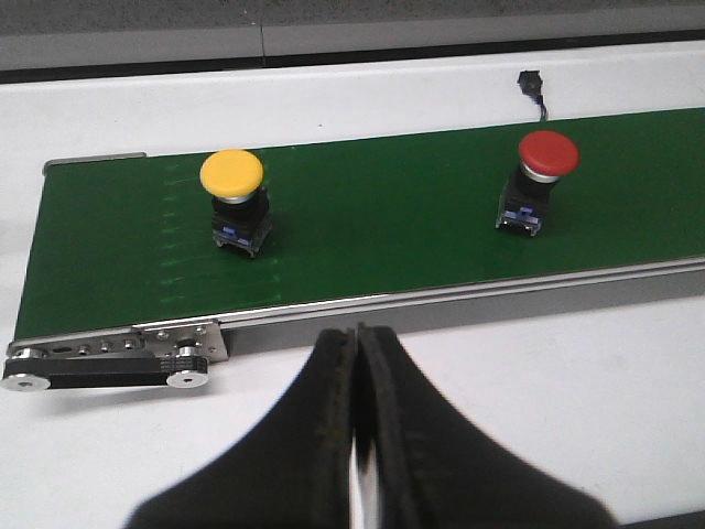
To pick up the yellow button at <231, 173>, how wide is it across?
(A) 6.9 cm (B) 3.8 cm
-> B
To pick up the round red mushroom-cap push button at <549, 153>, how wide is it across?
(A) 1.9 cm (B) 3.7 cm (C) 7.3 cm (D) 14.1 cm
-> B
